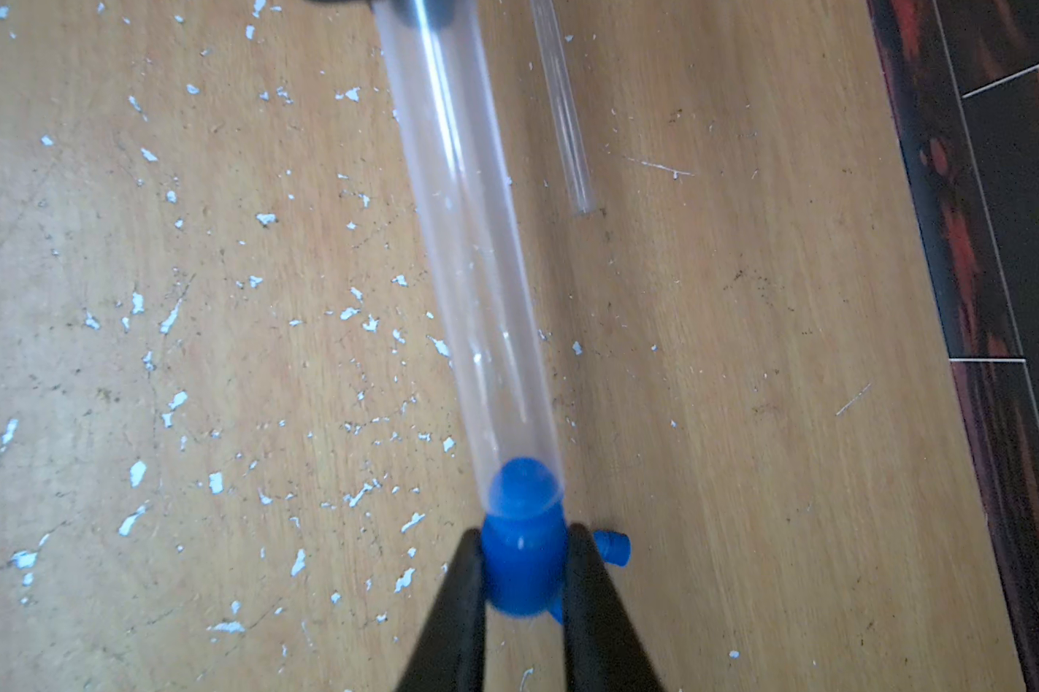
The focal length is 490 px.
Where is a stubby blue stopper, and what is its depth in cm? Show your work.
Position in the image: (522, 580)
Opposite edges: (481, 535), (566, 539)
Span in pixels = √((566 - 481)² + (539 - 535)²) = 85 px
True span ≈ 1.5 cm
Distance from the camera = focal length · true span / span in pixels = 490 · 1.5 / 85 = 8.6 cm
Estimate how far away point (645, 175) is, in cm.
33.8
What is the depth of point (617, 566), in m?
0.277
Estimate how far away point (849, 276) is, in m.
0.409
